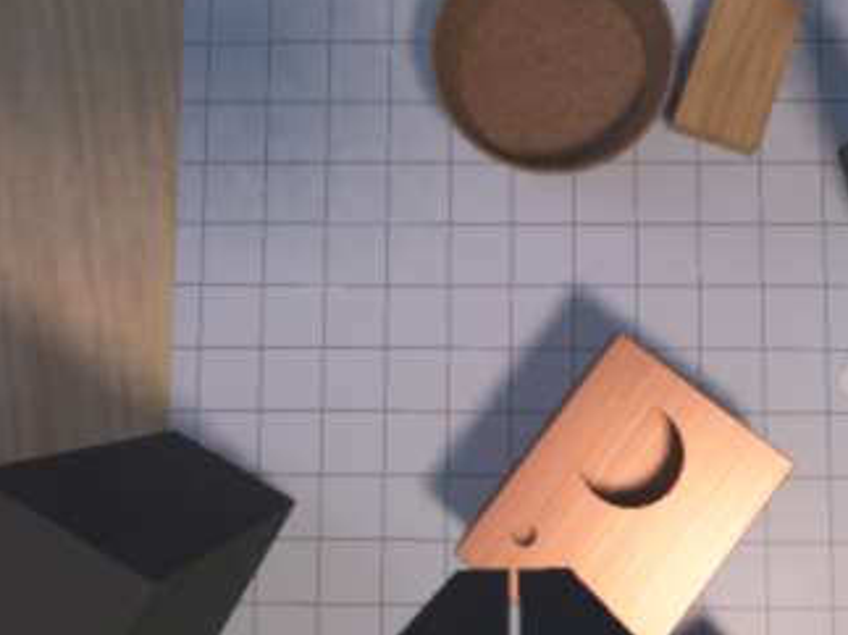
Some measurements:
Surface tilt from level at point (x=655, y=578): 0 degrees
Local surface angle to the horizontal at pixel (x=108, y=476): 90 degrees
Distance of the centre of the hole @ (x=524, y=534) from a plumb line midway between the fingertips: 2 cm
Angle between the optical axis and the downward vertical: 6 degrees
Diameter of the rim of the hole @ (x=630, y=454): 3 cm
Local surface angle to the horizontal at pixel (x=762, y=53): 0 degrees
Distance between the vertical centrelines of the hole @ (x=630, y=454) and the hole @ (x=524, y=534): 3 cm
